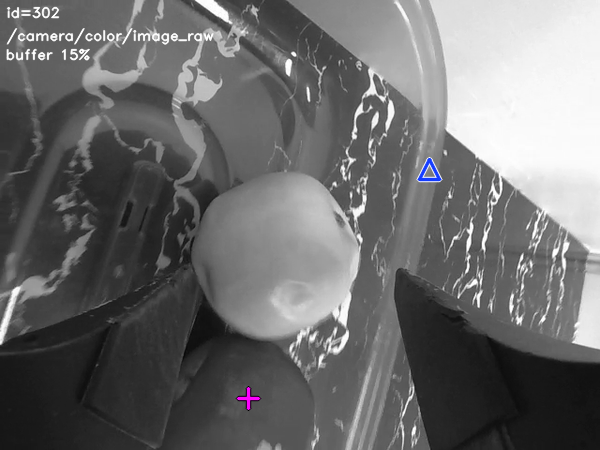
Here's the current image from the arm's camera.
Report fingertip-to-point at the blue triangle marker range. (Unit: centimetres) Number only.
22.9

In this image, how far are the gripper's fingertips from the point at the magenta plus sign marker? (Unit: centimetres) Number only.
5.6

